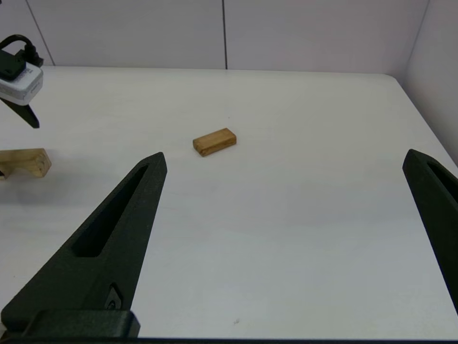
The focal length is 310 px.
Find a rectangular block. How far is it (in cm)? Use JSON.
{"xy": [215, 141], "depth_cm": 48.9}
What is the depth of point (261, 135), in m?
0.53
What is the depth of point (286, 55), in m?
0.67
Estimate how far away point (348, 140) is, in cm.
52.4
